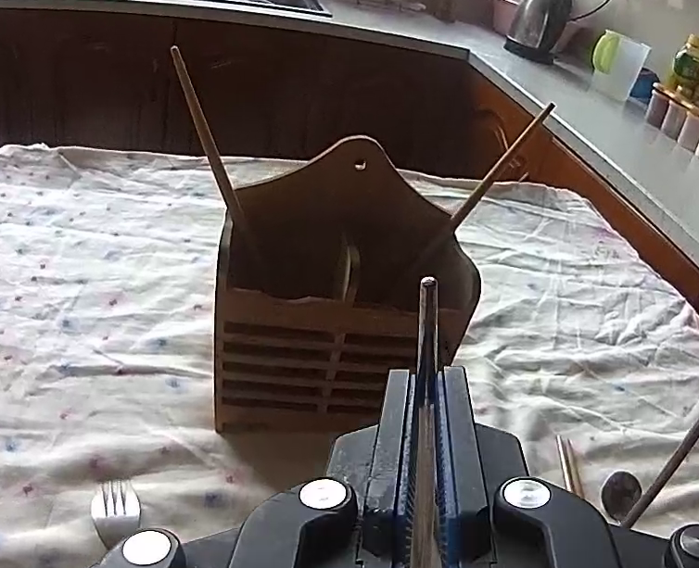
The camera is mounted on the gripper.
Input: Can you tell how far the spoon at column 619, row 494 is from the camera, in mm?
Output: around 359 mm
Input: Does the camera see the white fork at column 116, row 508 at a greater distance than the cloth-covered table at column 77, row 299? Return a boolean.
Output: false
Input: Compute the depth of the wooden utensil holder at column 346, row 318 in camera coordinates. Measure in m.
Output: around 0.316 m
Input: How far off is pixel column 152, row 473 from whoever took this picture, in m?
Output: around 0.324 m
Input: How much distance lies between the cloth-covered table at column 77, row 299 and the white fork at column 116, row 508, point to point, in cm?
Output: around 19.6 cm
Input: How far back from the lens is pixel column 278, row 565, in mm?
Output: around 66 mm
